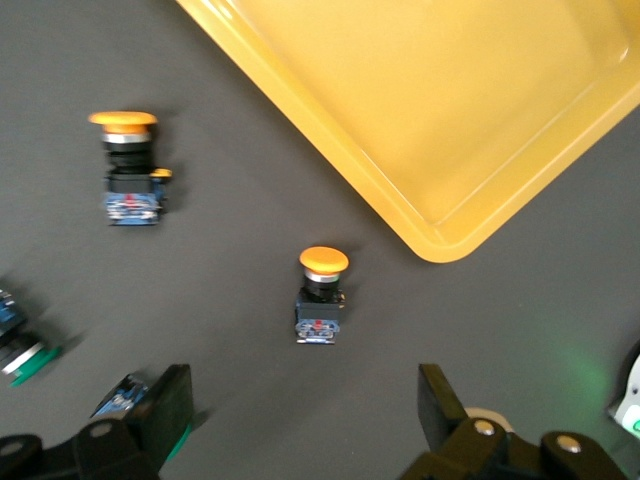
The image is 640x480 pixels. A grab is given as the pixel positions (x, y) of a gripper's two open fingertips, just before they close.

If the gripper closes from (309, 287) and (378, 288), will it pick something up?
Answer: No

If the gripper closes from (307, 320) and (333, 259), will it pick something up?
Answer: No

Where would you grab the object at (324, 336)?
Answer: [[284, 289], [354, 291]]

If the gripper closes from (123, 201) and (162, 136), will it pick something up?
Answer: No

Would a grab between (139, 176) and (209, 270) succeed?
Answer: No

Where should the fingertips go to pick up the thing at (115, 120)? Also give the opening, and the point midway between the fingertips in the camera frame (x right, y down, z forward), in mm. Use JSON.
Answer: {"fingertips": [[104, 107], [176, 217]], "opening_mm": 90, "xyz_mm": [-133, -56, 283]}

